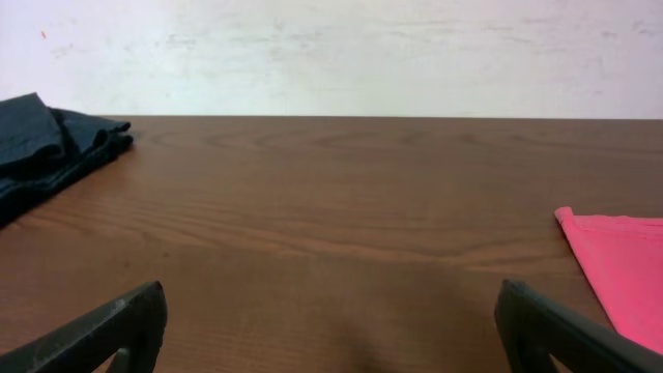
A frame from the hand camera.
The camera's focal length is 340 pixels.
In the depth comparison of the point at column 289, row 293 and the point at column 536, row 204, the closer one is the point at column 289, row 293.
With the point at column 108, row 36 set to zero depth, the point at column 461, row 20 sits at -122 mm.
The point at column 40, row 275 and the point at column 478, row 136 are 580 mm apart.
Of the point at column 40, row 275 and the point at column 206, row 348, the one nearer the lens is the point at column 206, row 348.
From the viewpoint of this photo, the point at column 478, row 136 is 519 mm away.
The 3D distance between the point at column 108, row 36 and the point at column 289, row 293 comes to 611 mm.
